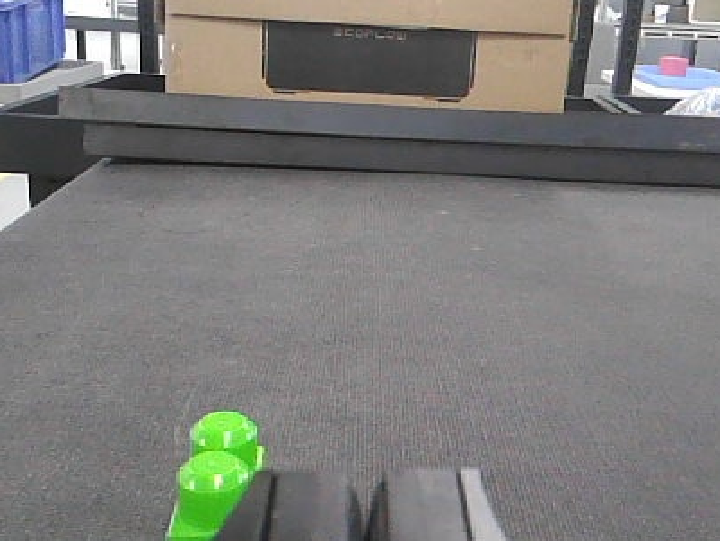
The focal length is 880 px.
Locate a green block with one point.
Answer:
(212, 505)

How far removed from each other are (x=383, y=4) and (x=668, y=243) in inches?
15.75

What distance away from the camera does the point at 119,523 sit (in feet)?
1.235

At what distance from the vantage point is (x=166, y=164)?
101.3cm

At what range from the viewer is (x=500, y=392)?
1.671 feet

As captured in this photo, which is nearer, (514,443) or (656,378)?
(514,443)

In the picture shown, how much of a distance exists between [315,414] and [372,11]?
0.610 m

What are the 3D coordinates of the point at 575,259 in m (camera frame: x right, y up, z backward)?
(0.182, 0.009, -0.753)

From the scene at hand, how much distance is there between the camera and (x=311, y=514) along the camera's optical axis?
9.7cm

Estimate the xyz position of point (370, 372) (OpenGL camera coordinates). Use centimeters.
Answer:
(0.6, -6.1, -52.8)

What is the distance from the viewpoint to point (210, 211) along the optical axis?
0.844m

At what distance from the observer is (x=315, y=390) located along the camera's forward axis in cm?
50.2

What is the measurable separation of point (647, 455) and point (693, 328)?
19.5 cm

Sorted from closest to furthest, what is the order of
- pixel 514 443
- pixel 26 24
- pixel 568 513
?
pixel 568 513
pixel 514 443
pixel 26 24

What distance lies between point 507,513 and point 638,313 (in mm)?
286

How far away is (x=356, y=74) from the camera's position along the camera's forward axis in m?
0.987

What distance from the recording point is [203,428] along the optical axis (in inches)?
13.94

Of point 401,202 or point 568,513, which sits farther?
point 401,202
